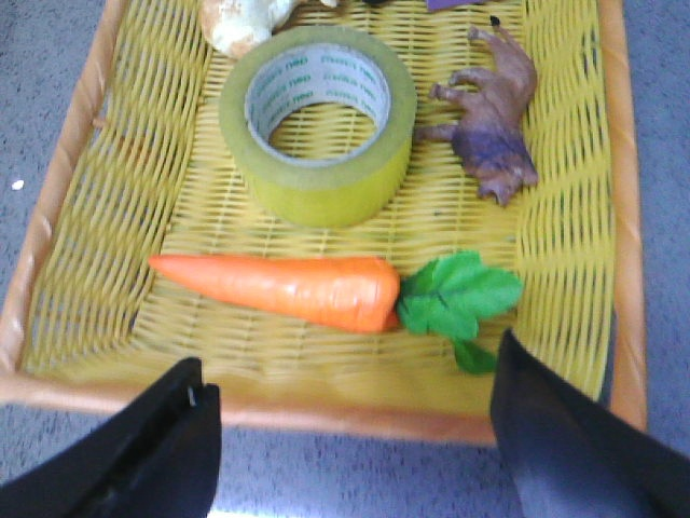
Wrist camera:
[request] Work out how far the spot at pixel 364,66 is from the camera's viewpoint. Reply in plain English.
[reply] Maybe 31.1 centimeters.
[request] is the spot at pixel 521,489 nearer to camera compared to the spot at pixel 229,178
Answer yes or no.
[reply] Yes.
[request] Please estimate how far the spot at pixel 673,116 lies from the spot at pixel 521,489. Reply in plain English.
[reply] 33.5 centimeters or so.
